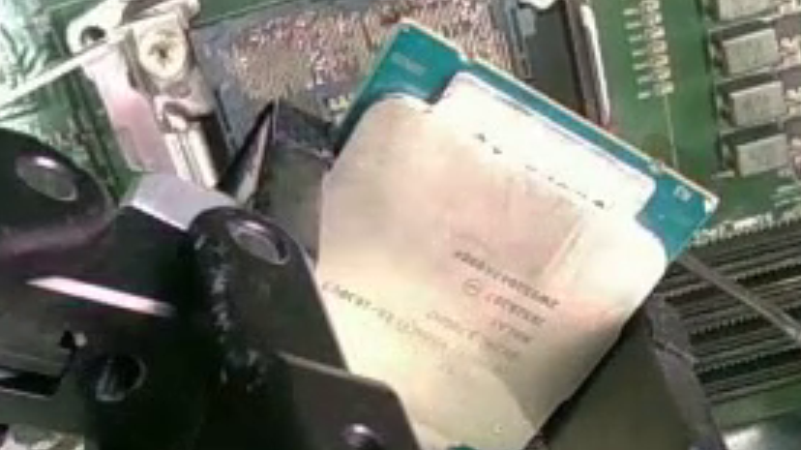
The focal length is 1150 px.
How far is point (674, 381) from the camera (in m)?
0.140
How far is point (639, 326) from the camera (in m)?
0.149
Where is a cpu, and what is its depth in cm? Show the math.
Position in the image: (480, 280)
Opposite edges: (326, 180), (611, 347)
Apparent size = √((611 - 326)² + (347 - 180)²) = 330 px
Actual size ≈ 4.3 cm
Distance = focal length × actual size / apparent size = 1150 × 4.3 / 330 = 15.0 cm
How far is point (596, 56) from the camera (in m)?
0.208
